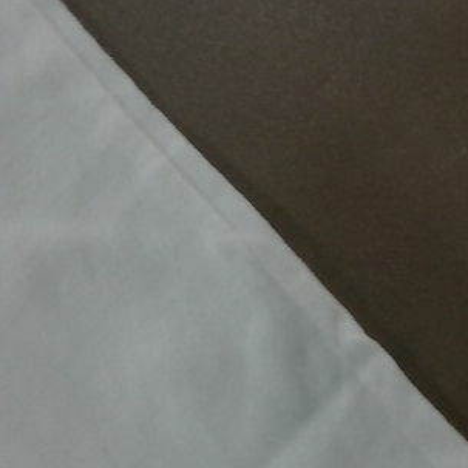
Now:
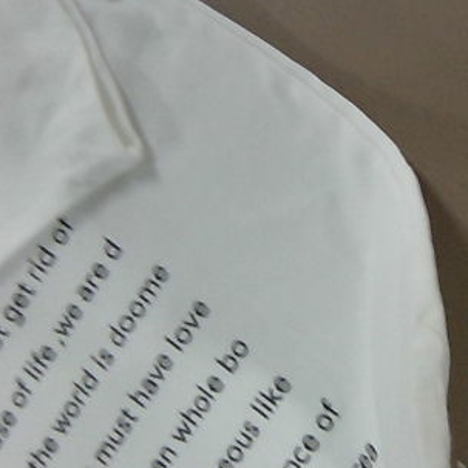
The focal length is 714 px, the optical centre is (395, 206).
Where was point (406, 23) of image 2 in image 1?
out of view
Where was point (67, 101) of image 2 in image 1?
out of view
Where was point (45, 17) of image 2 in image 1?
out of view
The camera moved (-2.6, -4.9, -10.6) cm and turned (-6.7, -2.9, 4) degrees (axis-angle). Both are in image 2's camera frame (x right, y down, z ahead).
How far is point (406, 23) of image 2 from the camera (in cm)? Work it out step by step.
Same point in image 1: out of view, so can't triangulate
Estimated depth ≈ 27.8 cm
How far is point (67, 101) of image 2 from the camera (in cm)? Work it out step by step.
Same point in image 1: out of view, so can't triangulate
Estimated depth ≈ 29.9 cm
